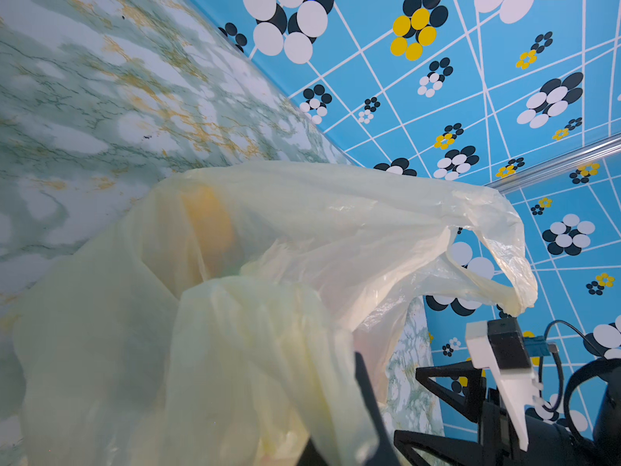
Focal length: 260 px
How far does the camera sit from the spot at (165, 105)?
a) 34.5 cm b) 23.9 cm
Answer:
a)
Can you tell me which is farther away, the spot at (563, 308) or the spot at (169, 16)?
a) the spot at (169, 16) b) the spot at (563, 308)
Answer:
b)
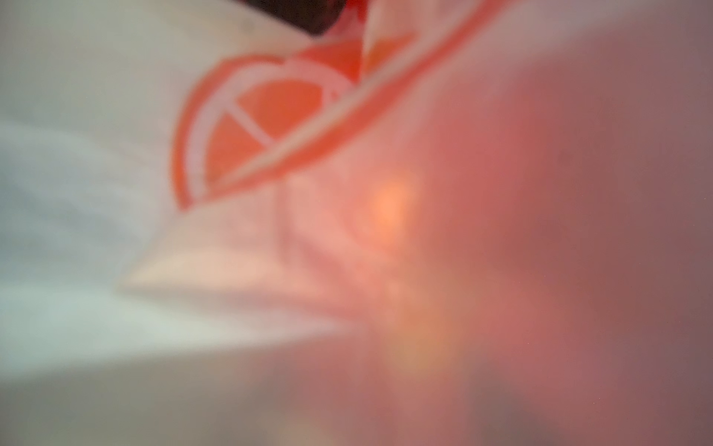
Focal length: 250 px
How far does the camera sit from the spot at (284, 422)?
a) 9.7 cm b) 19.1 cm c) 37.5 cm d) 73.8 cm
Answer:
a)
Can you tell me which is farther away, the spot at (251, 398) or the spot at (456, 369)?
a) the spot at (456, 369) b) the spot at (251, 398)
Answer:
a)
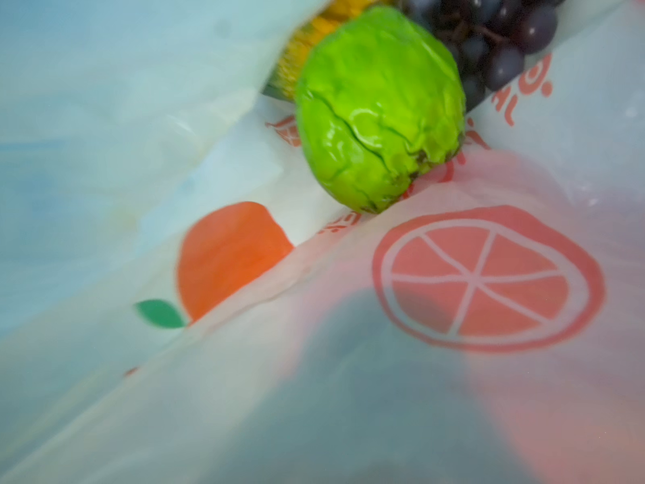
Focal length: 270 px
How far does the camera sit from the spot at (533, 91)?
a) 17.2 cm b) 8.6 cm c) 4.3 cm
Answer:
b)
